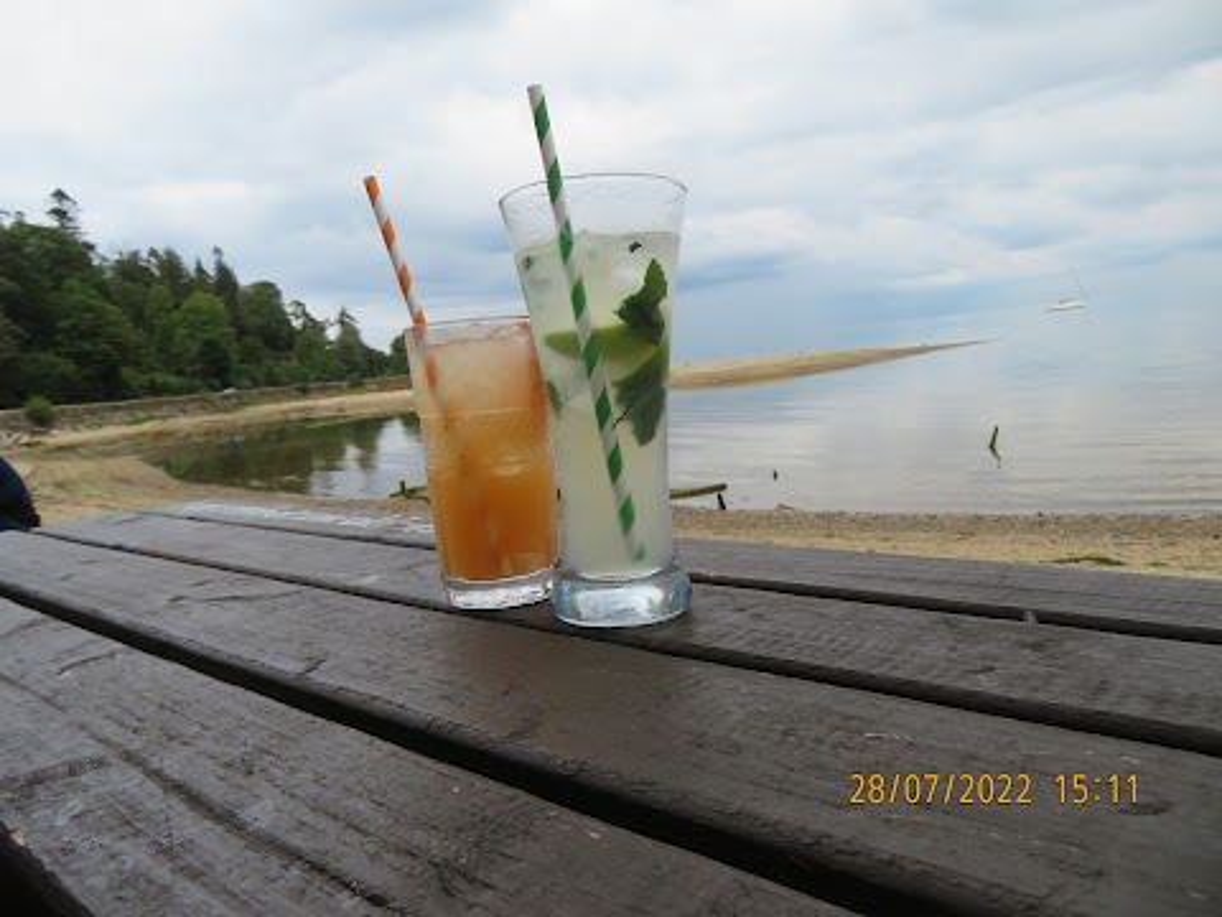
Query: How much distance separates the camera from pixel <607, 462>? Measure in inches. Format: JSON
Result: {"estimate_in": 19}
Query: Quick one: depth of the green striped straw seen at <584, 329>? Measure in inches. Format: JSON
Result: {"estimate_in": 18}
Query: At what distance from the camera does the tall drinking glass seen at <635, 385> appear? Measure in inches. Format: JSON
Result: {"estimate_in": 19}
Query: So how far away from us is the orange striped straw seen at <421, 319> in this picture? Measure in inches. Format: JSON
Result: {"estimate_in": 21}
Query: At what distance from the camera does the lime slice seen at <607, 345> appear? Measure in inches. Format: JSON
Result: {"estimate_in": 19}
